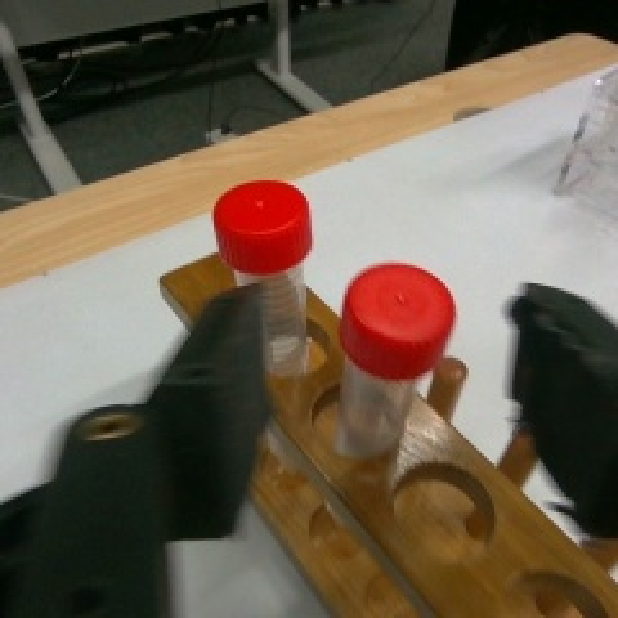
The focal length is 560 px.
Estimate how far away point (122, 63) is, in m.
1.869
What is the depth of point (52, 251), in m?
0.334
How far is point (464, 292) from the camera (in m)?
0.296
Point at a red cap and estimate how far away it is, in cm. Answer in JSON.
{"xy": [397, 302], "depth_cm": 10.0}
